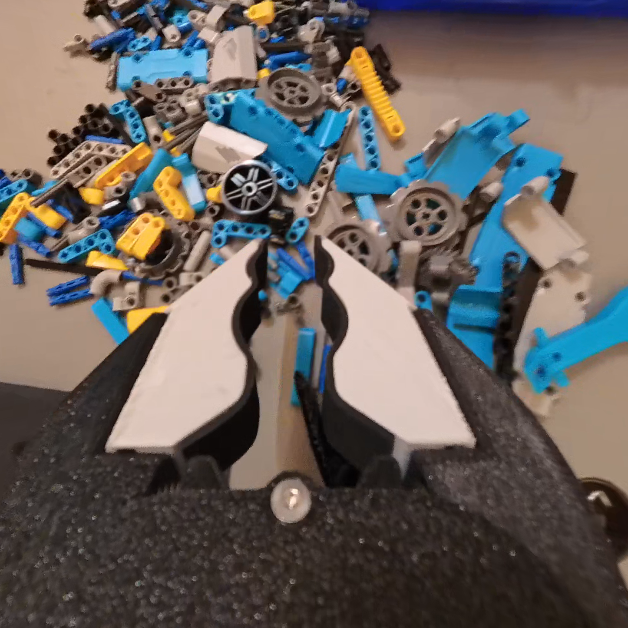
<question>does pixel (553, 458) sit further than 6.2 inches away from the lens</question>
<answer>no</answer>
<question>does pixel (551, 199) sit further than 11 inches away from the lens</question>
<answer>no</answer>
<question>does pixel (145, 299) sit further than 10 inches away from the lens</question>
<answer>no</answer>
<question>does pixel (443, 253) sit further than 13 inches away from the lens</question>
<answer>no</answer>
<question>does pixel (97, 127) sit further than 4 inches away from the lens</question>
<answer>yes</answer>
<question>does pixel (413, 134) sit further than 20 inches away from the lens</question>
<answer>no</answer>
